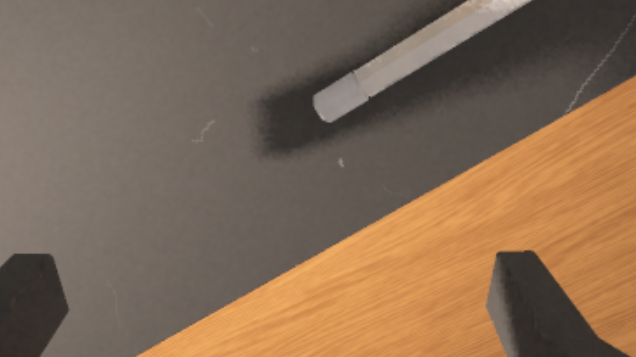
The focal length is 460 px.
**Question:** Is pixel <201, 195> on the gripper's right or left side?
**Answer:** Left

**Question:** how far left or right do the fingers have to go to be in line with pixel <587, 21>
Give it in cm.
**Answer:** Right: 8.7 centimeters

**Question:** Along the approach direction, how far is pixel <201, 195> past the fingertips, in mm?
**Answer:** Approximately 41 millimeters

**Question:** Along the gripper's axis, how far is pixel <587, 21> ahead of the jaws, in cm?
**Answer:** Approximately 4.1 centimeters

